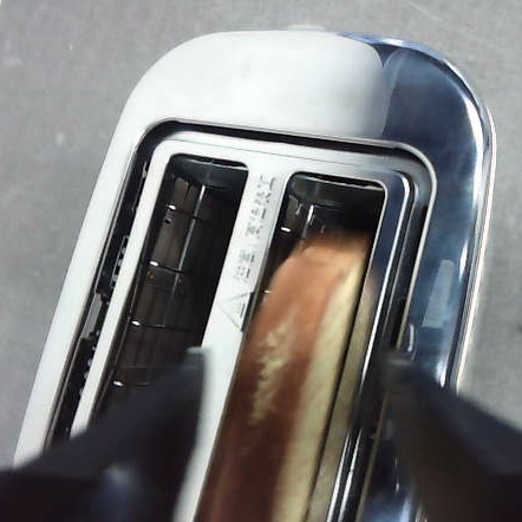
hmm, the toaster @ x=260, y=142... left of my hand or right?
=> left
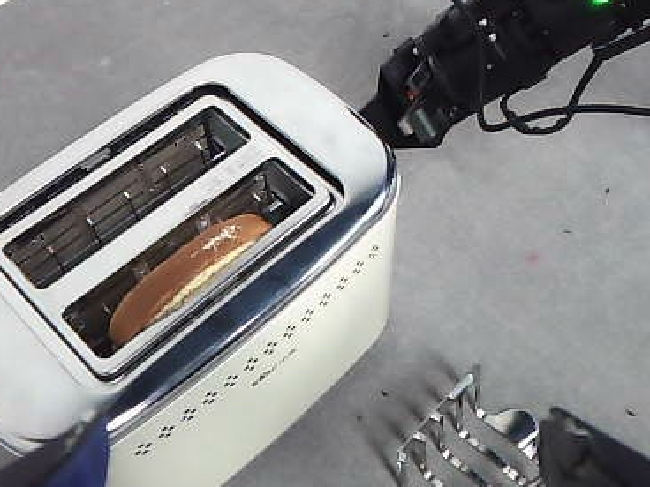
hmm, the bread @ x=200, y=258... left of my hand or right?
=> left
